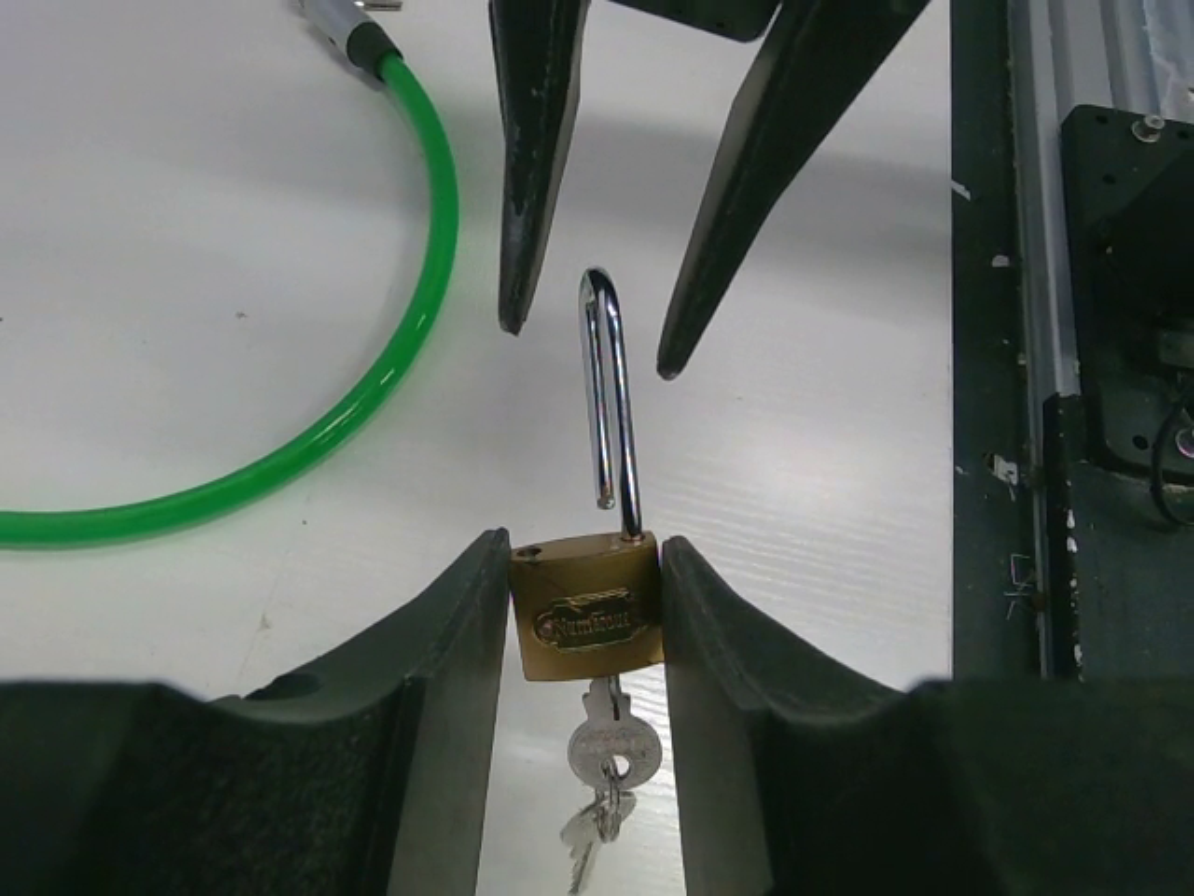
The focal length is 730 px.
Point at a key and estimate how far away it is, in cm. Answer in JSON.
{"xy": [610, 736], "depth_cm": 15.0}
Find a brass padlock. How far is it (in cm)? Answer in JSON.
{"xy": [586, 592], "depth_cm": 13.8}
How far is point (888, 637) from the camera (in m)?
0.257
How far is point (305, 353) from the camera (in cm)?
28.9
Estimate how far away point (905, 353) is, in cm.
30.6
